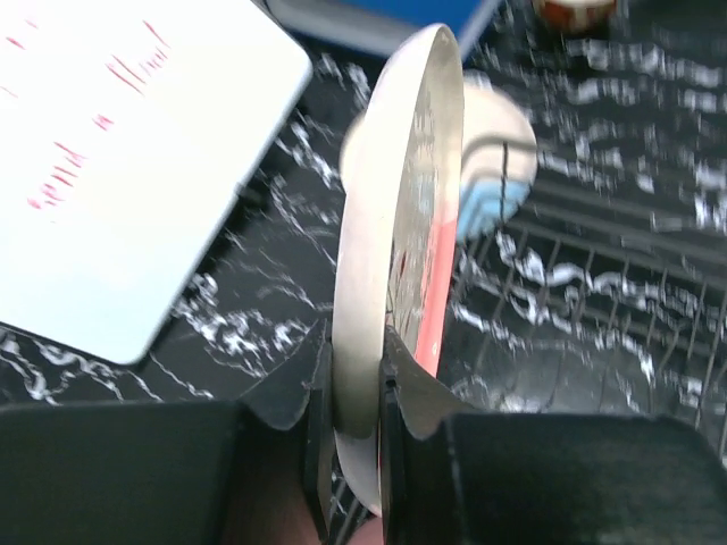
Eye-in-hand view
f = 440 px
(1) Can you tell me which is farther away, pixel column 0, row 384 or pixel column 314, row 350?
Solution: Pixel column 0, row 384.
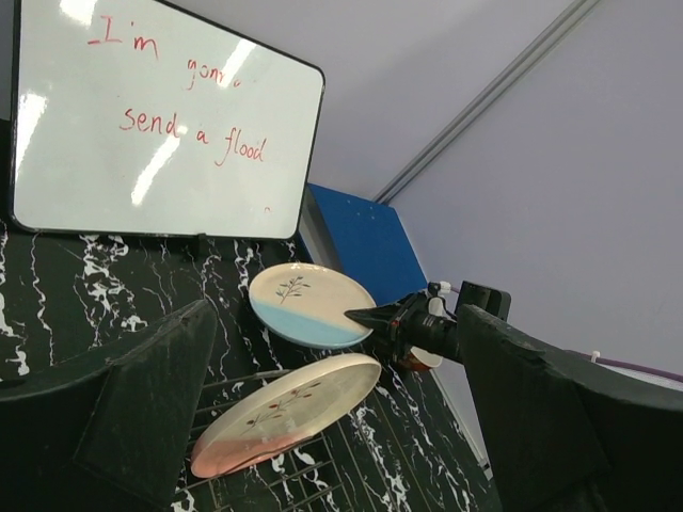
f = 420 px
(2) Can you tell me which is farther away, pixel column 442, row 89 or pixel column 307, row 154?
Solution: Pixel column 442, row 89.
